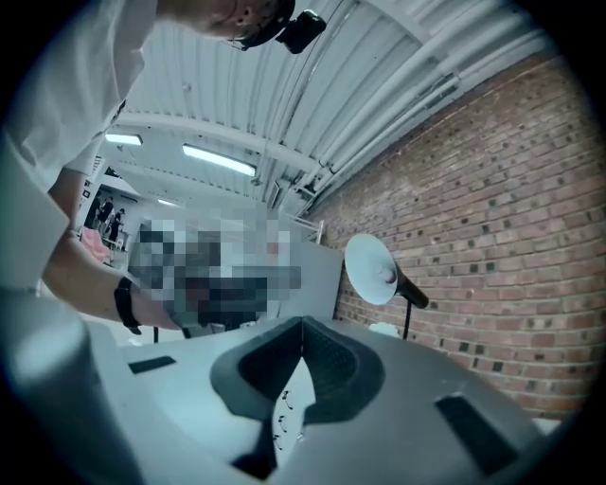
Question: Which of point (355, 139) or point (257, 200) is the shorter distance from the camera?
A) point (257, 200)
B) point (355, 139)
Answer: B) point (355, 139)

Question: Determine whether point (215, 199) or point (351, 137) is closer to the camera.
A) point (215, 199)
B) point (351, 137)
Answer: B) point (351, 137)

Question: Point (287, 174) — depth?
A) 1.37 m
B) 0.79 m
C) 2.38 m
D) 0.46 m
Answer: C) 2.38 m

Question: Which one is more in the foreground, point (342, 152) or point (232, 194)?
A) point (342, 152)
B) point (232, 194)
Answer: A) point (342, 152)

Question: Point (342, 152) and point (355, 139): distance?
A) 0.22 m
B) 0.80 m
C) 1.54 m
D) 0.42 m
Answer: A) 0.22 m

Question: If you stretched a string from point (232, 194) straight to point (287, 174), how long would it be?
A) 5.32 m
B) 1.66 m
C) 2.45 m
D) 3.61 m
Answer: B) 1.66 m

